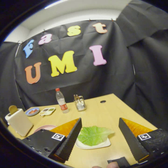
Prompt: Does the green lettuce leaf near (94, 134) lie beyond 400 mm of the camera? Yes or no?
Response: no

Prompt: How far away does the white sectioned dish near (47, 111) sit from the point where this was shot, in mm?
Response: 641 mm

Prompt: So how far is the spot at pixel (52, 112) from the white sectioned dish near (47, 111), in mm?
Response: 83 mm

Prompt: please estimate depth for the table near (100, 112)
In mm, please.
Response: 472 mm

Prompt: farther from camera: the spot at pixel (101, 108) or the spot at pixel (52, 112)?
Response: the spot at pixel (52, 112)

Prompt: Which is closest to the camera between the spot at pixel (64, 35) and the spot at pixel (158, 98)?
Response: the spot at pixel (158, 98)

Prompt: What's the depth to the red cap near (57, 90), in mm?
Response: 567 mm

